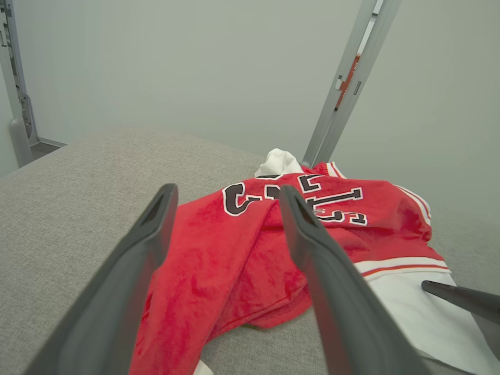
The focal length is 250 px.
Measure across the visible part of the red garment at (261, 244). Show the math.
Actual size: about 13.0 cm
Edges: (236, 184), (291, 318)
Size in pixels = sqrt((291 - 236)^2 + (318 - 184)^2) = 145 px
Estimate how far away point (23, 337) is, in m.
0.173
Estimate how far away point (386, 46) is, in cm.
60.4
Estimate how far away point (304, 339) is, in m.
0.200
